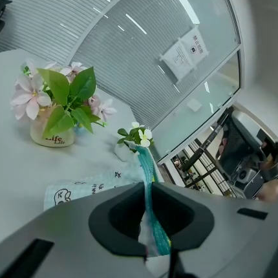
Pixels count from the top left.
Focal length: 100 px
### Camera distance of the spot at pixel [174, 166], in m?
approximately 2.371 meters

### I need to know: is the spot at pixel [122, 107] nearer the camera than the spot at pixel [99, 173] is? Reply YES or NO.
NO

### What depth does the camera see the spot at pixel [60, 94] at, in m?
approximately 0.109 meters

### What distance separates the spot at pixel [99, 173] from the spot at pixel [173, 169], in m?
approximately 2.337 meters

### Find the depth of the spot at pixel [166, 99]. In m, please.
approximately 0.994 meters

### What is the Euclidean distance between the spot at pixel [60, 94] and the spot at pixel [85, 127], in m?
approximately 0.060 meters

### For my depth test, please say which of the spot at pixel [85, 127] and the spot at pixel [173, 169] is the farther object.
the spot at pixel [173, 169]

